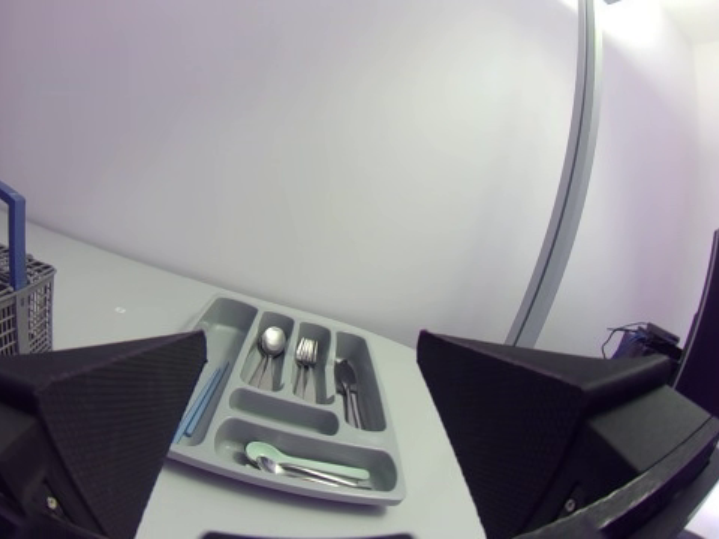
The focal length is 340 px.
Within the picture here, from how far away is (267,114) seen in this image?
688mm

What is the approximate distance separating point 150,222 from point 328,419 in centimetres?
63.2

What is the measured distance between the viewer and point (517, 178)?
0.84m

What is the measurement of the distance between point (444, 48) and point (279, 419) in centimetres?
87.5

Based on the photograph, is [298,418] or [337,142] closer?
[298,418]

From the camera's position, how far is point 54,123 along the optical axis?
0.56m

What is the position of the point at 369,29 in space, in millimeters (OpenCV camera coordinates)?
(42, -576, 675)

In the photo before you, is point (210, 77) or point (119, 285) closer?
point (119, 285)

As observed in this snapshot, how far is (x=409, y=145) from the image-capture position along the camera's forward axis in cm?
76.6

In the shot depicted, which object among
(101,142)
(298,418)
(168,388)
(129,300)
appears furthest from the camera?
(101,142)

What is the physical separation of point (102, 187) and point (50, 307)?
0.53 m

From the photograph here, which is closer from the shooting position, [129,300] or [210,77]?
[129,300]

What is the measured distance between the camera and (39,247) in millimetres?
513

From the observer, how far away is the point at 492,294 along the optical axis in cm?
90.9

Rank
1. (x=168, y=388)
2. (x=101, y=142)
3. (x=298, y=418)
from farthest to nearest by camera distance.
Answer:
(x=101, y=142) → (x=298, y=418) → (x=168, y=388)

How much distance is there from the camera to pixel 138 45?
0.57 metres

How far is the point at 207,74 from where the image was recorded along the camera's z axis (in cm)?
63.4

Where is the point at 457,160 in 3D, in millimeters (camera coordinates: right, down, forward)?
(250, -266, 798)

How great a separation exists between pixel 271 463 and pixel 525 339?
588 millimetres

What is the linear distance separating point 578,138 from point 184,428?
86.6cm

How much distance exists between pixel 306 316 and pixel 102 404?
2.428ft

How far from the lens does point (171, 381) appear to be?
0.235 feet

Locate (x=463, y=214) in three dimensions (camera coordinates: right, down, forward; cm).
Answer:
(26.8, -13.6, 83.5)
